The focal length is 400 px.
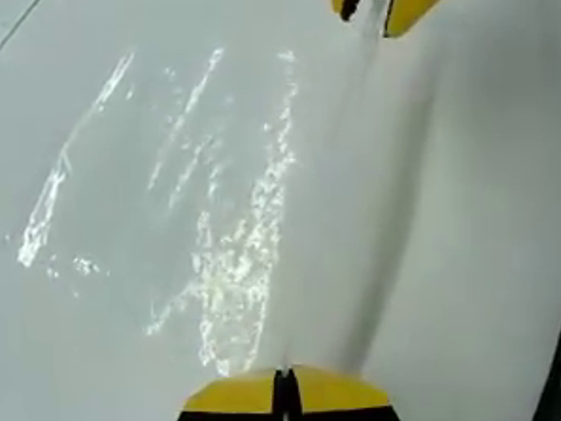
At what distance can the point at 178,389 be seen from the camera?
0.539ft

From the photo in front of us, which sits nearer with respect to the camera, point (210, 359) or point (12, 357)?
point (210, 359)

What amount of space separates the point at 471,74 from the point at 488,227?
0.08 metres

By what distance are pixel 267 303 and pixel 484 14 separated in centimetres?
20.3

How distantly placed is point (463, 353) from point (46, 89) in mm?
357

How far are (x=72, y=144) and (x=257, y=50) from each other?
0.14 m

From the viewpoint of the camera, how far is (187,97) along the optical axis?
23.3 cm

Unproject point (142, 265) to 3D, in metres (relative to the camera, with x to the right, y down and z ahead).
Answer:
(-0.070, 0.029, 0.195)

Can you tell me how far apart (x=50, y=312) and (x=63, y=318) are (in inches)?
0.51

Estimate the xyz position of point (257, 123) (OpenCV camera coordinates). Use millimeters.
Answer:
(-12, -46, 209)

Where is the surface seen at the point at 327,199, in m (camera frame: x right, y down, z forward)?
(0.021, -0.005, 0.181)

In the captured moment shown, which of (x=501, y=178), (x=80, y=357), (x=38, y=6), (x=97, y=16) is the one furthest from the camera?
(x=38, y=6)

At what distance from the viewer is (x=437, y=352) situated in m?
0.14

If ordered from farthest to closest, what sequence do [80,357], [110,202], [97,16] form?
[97,16]
[110,202]
[80,357]

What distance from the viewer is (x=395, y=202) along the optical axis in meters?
0.17

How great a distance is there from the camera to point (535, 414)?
11.8 cm

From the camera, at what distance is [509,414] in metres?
0.12

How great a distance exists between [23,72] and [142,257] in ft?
0.93

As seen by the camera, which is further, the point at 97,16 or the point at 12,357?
the point at 97,16

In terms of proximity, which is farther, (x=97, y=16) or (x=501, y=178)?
(x=97, y=16)

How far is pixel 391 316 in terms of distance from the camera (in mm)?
152

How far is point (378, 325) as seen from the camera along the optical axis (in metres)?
0.15

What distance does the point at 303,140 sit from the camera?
0.20 metres
